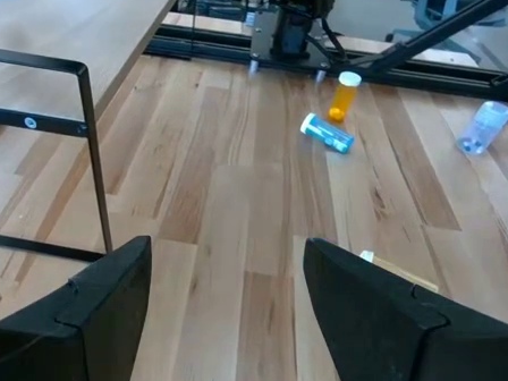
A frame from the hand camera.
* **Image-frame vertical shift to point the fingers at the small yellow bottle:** Up
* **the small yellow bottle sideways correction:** Right 17.6 cm
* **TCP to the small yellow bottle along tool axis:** 39.0 cm
